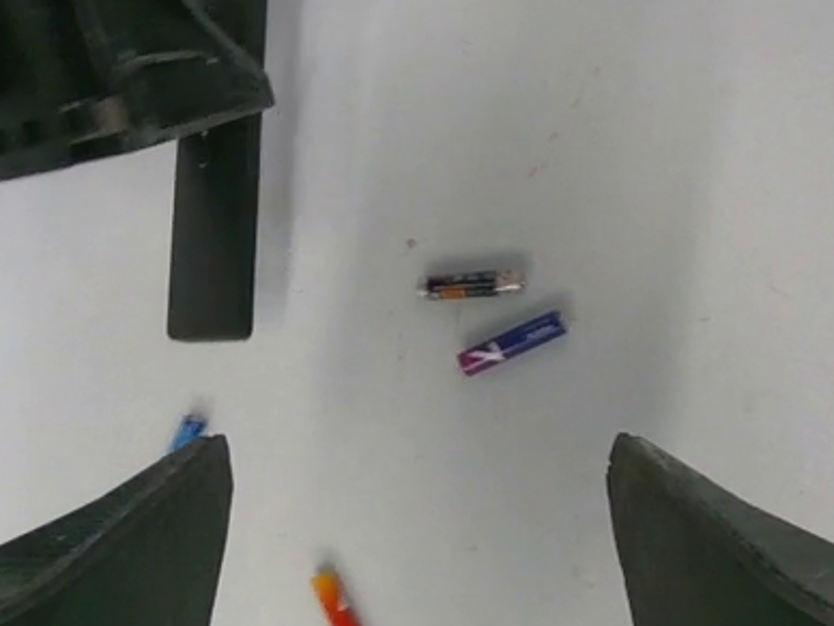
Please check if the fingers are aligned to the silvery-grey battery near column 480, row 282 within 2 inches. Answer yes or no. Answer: No.
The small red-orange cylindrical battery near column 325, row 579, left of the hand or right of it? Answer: left
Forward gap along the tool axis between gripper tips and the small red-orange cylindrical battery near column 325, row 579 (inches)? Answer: 2.6
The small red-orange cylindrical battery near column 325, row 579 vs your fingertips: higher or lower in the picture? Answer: Lower.
